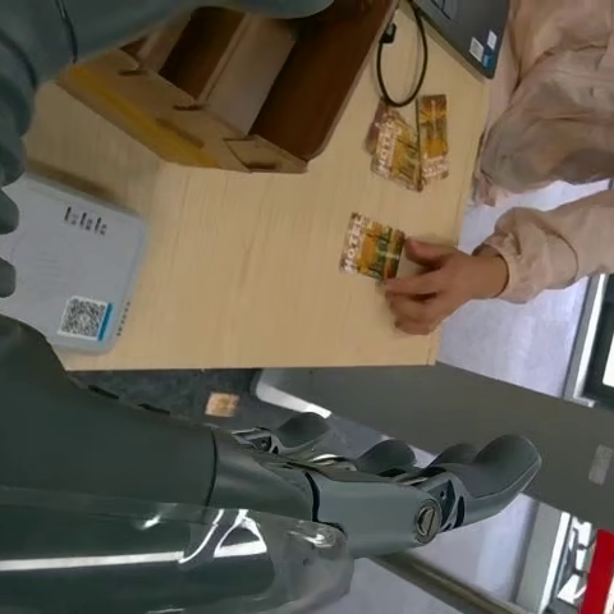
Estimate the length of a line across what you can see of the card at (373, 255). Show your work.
Actual span ≈ 5.4 cm
Edges: (367, 277), (383, 224)
Span in pixels = sqrt((383 - 367)^2 + (277 - 224)^2) = 55 px
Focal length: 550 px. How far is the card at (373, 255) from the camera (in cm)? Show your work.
Depth = focal length * actual span / span in pixels = 550 * 5.4 / 55 = 54.0 cm
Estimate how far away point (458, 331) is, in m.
2.180
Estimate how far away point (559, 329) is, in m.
3.047
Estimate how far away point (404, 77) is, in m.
0.518
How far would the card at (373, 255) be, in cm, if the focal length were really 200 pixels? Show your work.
Depth = focal length * actual span / span in pixels = 200 * 5.4 / 55 = 19.6 cm
